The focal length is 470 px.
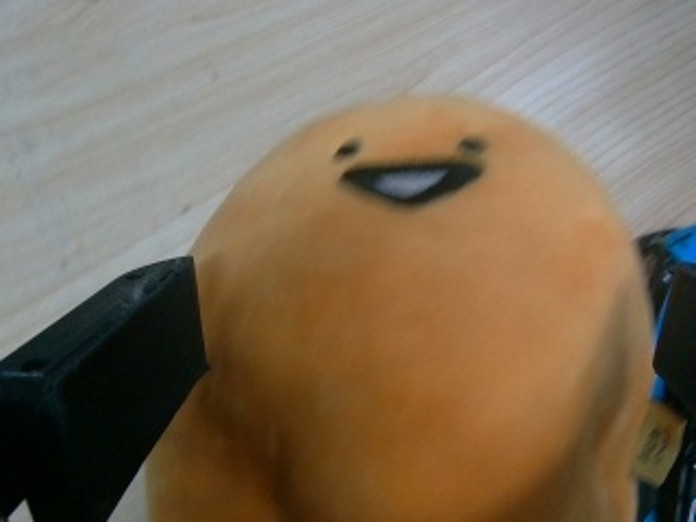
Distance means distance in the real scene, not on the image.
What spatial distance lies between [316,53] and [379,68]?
32 millimetres

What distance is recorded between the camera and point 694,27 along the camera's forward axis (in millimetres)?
210

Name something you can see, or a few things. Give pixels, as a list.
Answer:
- plush toy (414, 327)

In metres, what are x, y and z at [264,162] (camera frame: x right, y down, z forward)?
(-0.036, -0.043, 0.208)

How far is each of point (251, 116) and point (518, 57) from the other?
12.8 centimetres

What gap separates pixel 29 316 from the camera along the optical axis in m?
0.198

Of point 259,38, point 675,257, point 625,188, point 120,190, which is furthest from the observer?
point 259,38

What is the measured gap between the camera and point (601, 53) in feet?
0.692

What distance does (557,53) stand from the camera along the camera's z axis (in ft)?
0.701

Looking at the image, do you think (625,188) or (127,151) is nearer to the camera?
(625,188)

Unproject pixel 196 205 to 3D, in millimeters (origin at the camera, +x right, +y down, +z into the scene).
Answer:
(-64, -24, 207)

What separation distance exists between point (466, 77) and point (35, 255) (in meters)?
0.204

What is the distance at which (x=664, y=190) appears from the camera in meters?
0.185

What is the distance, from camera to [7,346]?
195 millimetres

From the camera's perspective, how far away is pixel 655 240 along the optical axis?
166mm

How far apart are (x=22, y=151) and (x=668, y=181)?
0.287 meters

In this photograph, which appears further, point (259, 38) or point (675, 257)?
point (259, 38)

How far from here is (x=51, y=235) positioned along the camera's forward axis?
210 millimetres
